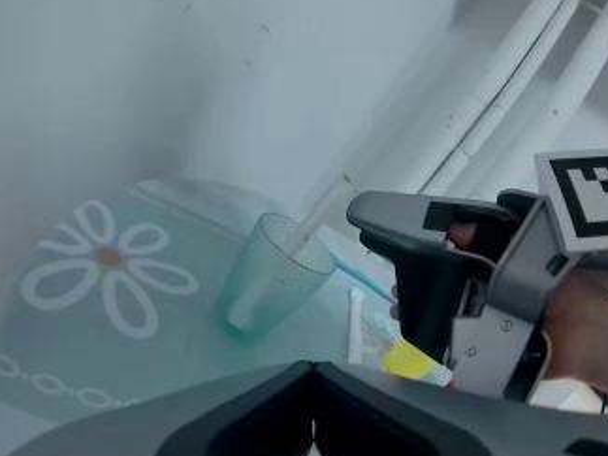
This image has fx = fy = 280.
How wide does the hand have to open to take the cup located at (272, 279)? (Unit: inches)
2.5 in

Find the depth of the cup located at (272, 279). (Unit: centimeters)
20.9 cm

